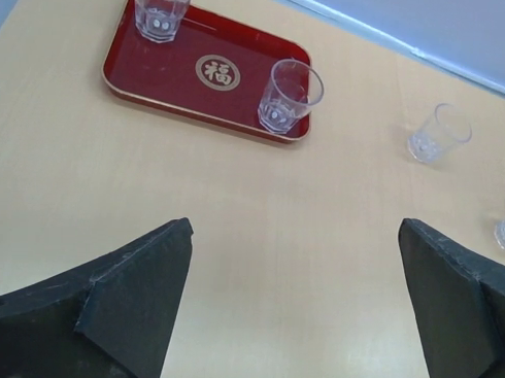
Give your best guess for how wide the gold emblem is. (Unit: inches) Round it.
2in
